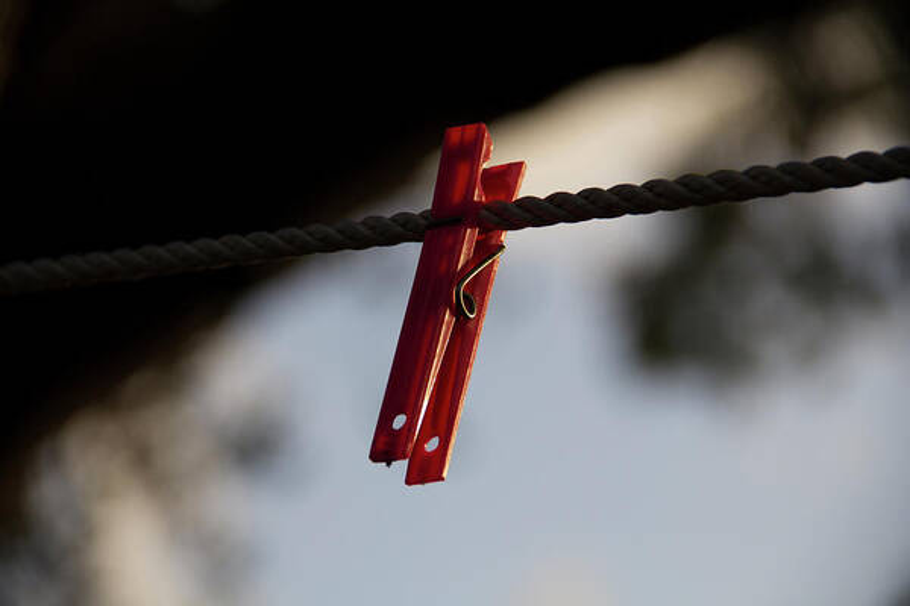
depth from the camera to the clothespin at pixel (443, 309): 30 centimeters
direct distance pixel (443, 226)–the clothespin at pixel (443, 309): 2 centimeters
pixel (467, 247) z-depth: 30 centimeters
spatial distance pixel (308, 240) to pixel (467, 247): 4 centimeters
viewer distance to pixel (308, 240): 31 centimeters
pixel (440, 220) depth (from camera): 30 centimeters
